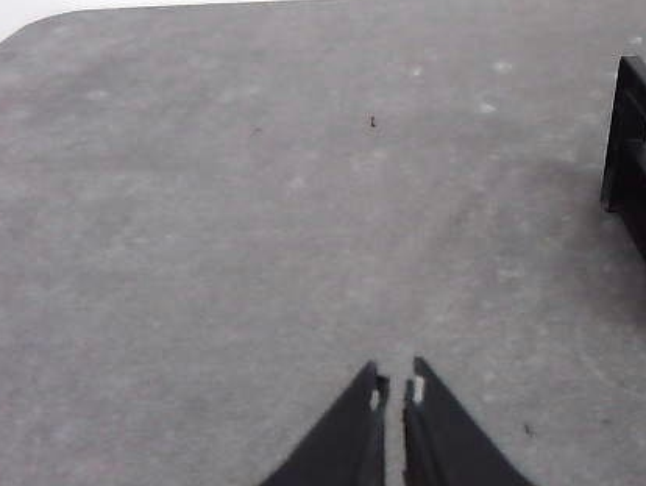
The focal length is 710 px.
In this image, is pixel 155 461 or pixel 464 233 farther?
pixel 464 233

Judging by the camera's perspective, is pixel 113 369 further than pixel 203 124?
No

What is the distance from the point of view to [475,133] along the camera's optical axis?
44.1cm

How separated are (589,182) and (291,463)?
0.333m

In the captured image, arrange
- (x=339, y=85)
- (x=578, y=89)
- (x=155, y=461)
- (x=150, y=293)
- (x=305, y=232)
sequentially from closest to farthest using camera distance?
1. (x=155, y=461)
2. (x=150, y=293)
3. (x=305, y=232)
4. (x=578, y=89)
5. (x=339, y=85)

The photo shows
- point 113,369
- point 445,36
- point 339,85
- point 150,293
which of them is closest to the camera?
point 113,369

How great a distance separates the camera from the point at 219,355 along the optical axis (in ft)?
1.004

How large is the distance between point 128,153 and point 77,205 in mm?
61

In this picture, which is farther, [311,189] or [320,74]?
[320,74]

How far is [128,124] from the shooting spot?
508 millimetres

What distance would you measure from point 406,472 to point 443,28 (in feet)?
1.811

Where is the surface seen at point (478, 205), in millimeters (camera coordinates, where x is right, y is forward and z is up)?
(84, 376, 20)

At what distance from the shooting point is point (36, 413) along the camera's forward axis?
294 mm

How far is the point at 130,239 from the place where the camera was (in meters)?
0.387

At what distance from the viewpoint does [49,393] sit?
0.992 feet

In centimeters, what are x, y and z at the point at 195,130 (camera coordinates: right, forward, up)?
(-8.6, 48.9, 7.6)

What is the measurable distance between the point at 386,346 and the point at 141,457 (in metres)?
0.102

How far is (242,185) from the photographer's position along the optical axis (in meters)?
0.423

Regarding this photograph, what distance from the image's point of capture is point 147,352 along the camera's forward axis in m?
0.314

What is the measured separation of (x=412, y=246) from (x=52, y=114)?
31.6 cm

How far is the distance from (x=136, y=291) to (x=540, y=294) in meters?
0.189

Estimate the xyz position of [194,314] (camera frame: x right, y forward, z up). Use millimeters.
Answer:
(-58, 330, -32)

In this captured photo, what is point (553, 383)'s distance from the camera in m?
0.269
